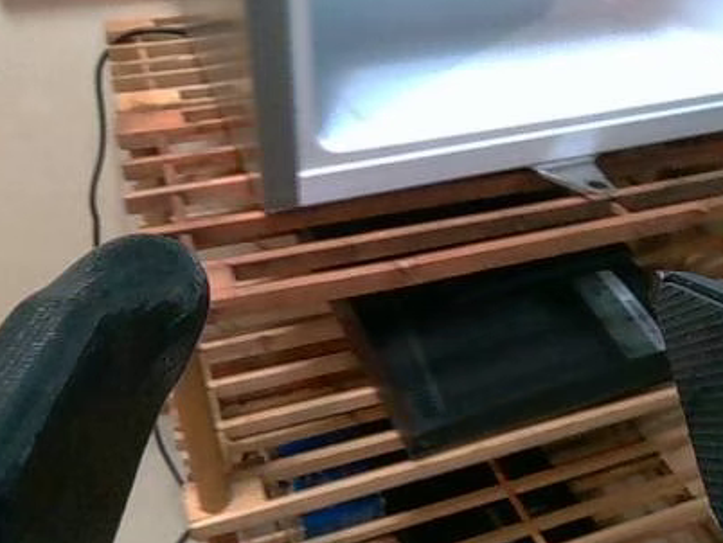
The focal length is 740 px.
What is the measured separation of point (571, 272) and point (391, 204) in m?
0.218

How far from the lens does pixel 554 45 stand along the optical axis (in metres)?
0.561

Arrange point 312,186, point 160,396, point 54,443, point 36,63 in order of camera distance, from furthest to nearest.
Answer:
point 36,63, point 312,186, point 160,396, point 54,443

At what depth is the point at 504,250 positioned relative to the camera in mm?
415

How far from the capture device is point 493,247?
1.355 feet

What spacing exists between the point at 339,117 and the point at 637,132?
200mm

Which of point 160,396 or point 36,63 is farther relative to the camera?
point 36,63

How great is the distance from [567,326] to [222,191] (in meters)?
0.282

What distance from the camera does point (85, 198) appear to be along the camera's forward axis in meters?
0.841

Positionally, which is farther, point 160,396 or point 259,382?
point 259,382

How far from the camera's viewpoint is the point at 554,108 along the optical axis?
0.472m

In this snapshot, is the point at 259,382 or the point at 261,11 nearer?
the point at 261,11

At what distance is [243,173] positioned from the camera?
482 mm

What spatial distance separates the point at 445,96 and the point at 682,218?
0.170 metres

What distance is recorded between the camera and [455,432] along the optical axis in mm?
510

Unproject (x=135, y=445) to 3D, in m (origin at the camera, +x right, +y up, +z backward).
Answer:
(-0.026, -0.020, -0.084)

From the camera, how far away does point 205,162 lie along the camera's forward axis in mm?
500

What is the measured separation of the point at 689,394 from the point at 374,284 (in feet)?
0.988

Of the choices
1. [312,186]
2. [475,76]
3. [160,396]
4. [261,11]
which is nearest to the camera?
[160,396]

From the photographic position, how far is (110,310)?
0.246ft

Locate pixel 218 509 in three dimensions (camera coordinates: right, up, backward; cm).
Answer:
(-9.2, -15.2, -47.9)

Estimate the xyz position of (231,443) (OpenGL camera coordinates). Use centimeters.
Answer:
(-9.1, -11.8, -51.6)
